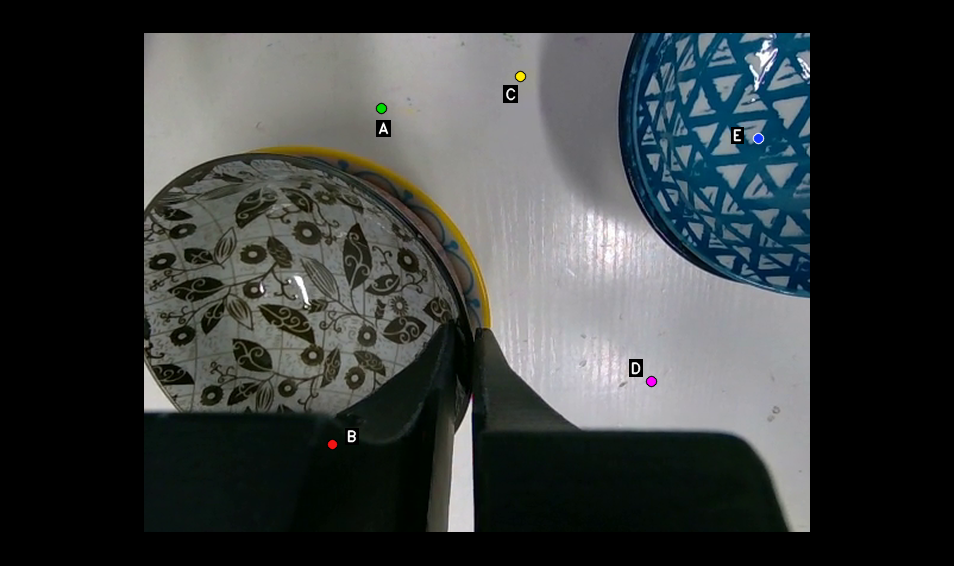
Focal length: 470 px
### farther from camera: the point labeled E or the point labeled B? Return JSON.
{"answer": "point labeled E"}

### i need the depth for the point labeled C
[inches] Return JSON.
{"answer_in": 7.6}

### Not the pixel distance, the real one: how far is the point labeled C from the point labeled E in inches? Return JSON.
{"answer_in": 3.8}

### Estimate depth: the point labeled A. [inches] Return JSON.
{"answer_in": 7.7}

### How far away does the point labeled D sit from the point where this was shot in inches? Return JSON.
{"answer_in": 9.2}

